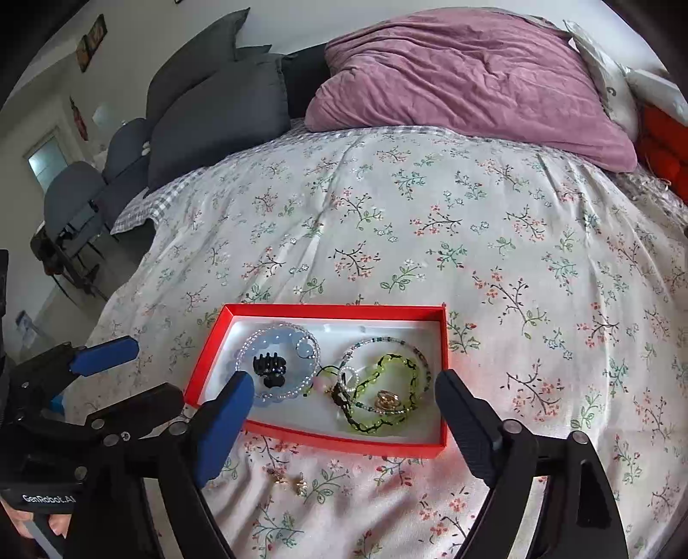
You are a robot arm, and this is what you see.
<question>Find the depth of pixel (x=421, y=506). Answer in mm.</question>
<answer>132</answer>
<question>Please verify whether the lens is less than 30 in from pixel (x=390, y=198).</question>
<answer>yes</answer>
